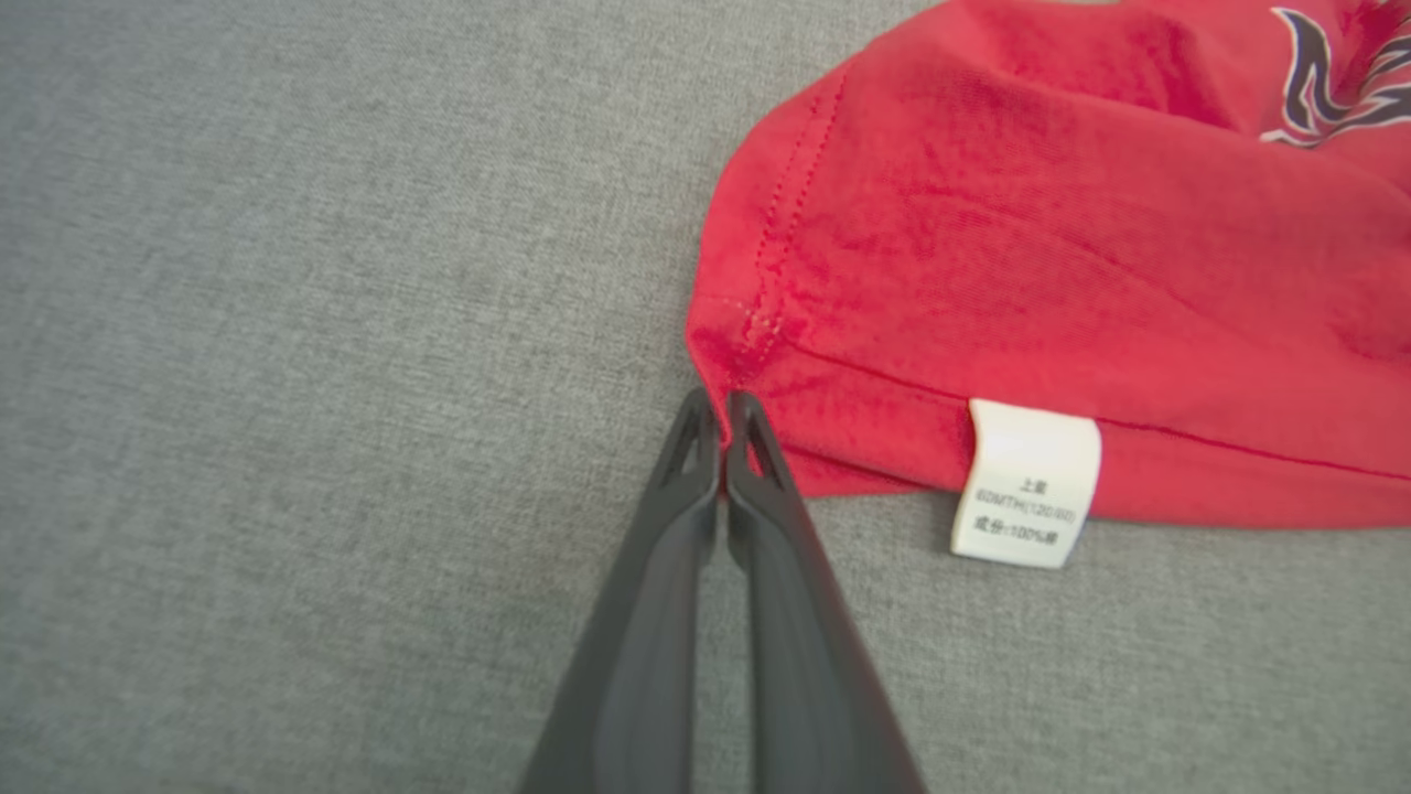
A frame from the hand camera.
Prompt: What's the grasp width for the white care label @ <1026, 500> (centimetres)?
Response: About 2.4 centimetres.

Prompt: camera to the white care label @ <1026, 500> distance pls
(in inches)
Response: About 3.9 inches.

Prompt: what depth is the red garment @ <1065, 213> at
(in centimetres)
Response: About 10.3 centimetres.

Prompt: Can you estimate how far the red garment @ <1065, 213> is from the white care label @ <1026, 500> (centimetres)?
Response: About 5.6 centimetres.

